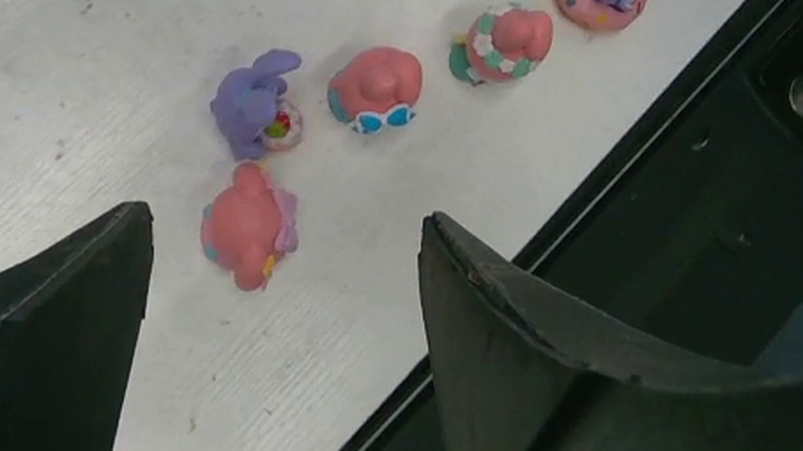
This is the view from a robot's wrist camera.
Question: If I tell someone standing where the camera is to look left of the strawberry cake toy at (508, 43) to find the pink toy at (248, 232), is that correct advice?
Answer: Yes.

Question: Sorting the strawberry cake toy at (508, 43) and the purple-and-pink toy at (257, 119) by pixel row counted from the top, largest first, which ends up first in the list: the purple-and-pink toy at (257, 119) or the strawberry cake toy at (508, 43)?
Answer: The purple-and-pink toy.

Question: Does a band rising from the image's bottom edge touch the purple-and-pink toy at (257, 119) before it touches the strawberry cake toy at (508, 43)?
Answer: Yes.

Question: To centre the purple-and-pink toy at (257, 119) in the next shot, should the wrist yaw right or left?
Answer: Left.

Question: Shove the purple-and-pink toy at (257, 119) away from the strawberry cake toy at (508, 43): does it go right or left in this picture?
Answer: Left.

